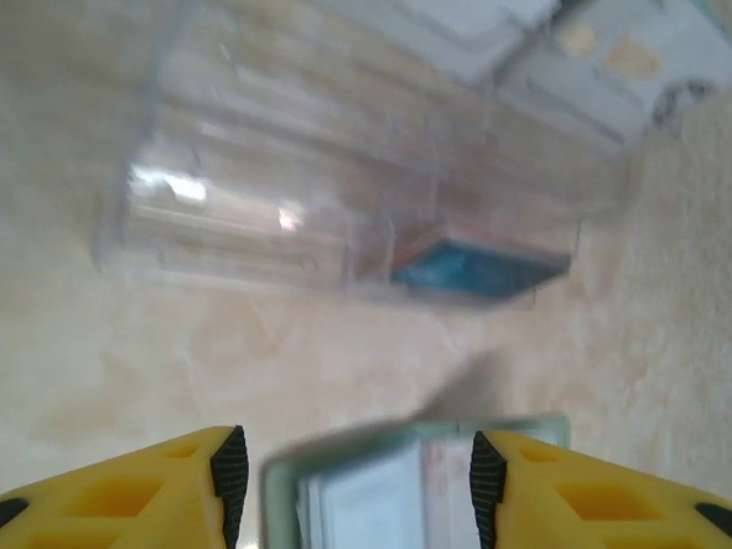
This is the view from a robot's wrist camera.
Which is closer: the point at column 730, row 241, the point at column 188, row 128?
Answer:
That's the point at column 188, row 128.
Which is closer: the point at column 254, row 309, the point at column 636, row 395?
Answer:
That's the point at column 254, row 309.
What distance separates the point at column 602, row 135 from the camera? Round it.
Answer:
Approximately 20 centimeters.
